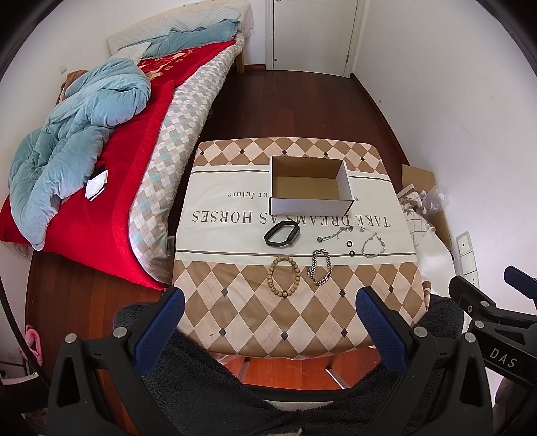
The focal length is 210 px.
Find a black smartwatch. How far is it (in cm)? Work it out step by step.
Position in the image: (280, 224)
Edge pixels: (266, 233), (298, 233)
Apparent span = 298 - 266 = 32 px
Physical span ≈ 6.9 cm
Distance from the camera = focal length × physical span / apparent span = 210 × 6.9 / 32 = 45.3 cm
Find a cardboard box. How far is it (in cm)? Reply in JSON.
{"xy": [306, 186], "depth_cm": 50.5}
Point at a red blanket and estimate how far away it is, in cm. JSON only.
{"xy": [107, 247], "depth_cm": 43.6}
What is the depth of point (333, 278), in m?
0.407
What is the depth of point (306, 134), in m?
1.252
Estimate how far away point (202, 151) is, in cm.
56.5
